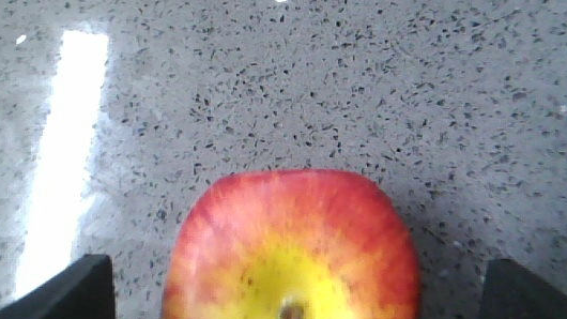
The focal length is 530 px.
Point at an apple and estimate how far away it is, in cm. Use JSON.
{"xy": [293, 289], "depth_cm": 13.3}
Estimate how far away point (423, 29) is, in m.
0.207
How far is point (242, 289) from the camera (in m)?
0.133
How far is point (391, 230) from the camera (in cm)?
13.5
